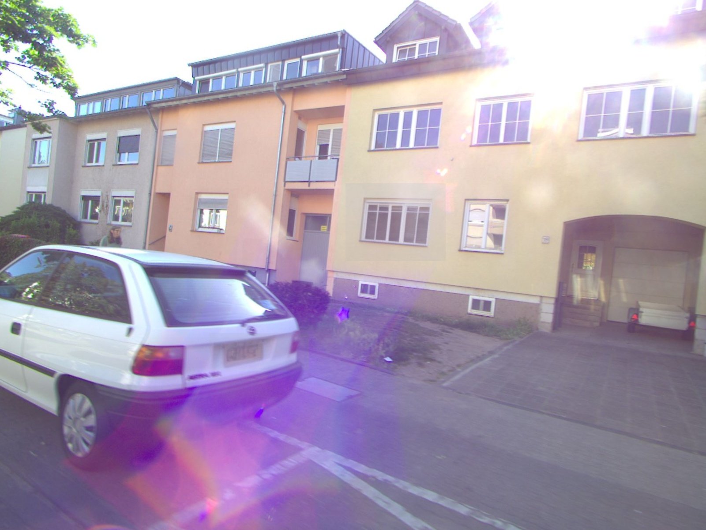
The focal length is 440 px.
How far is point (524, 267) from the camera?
12257 mm

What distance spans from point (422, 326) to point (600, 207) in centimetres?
558

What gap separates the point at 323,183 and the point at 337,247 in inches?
114

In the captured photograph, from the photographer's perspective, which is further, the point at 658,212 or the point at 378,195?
the point at 378,195

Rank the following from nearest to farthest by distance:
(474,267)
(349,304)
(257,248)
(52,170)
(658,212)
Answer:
(658,212)
(474,267)
(349,304)
(257,248)
(52,170)

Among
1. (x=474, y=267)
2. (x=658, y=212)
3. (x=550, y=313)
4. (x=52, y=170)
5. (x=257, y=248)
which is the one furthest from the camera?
(x=52, y=170)

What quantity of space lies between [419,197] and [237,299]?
11385 millimetres

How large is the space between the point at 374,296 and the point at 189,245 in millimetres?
9905

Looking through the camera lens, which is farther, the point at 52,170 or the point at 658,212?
the point at 52,170

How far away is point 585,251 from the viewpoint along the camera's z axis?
19.1 meters

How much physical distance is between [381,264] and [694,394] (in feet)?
30.7

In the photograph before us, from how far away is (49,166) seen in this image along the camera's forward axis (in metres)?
25.8

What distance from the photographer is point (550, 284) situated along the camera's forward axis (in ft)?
38.9

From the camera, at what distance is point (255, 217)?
1797 cm

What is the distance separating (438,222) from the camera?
13693 millimetres

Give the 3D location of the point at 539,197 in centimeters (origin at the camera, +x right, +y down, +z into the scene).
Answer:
(524, -183, 1216)

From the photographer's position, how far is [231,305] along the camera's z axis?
12.8 ft

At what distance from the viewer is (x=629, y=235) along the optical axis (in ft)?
51.1

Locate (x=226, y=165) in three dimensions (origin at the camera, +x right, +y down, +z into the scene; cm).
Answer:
(-548, -414, 1910)

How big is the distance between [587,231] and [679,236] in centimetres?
282

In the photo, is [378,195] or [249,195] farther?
[249,195]

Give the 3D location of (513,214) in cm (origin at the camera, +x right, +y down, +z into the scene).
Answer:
(462, -139, 1249)

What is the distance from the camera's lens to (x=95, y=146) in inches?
998
